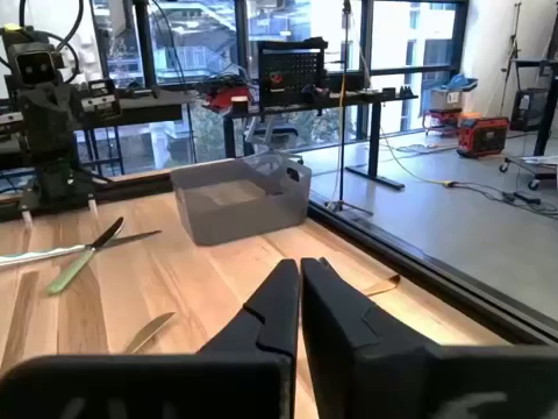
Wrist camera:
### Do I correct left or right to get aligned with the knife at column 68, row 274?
left

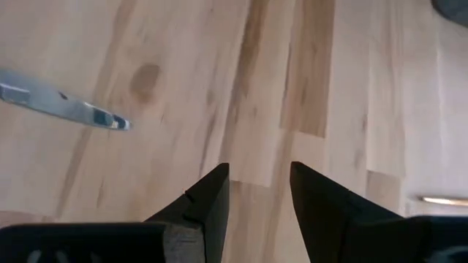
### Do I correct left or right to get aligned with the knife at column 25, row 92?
left

